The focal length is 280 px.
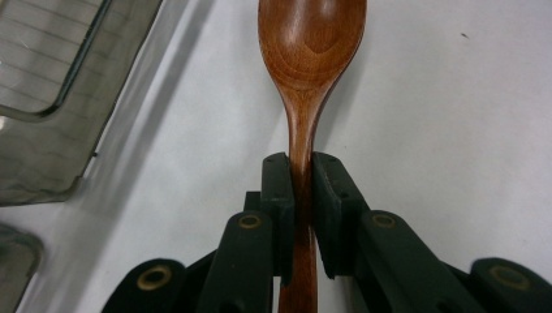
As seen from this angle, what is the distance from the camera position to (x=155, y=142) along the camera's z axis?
0.130m

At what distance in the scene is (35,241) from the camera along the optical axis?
0.123 metres

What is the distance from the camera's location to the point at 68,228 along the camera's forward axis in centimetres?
12.5

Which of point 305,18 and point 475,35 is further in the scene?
point 475,35

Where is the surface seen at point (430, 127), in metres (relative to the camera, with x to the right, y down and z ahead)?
(0.072, -0.014, 0.130)

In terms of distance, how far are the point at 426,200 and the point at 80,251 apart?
0.512ft

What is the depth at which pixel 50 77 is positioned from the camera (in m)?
0.131

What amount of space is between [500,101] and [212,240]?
148mm

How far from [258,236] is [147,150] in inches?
3.54

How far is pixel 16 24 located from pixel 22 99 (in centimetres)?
3.8

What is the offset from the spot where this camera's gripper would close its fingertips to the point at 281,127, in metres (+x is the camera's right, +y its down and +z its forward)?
(-0.007, -0.021, 0.017)

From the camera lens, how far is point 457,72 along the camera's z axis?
0.133 m

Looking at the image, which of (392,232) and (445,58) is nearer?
(392,232)

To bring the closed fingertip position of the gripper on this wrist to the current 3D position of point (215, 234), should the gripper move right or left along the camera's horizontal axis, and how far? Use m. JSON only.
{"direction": "left", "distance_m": 0.036}

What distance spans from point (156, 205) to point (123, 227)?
18 millimetres

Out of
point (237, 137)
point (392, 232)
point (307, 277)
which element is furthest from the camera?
point (237, 137)

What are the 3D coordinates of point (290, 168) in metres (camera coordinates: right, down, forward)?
(0.005, 0.004, 0.091)

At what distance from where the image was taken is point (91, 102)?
11.4 cm

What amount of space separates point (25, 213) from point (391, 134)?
0.556ft

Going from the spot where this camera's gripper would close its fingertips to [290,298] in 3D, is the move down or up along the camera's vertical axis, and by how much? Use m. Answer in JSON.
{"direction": "down", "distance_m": 0.036}

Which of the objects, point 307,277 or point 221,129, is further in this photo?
point 221,129

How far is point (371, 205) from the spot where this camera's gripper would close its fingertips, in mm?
39

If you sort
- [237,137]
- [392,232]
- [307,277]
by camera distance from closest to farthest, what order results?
[392,232]
[307,277]
[237,137]

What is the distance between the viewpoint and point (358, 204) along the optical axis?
0.227 feet

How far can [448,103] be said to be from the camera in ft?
0.431

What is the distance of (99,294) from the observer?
12.2cm

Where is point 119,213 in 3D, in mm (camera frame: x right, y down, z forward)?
(-70, 25, 126)
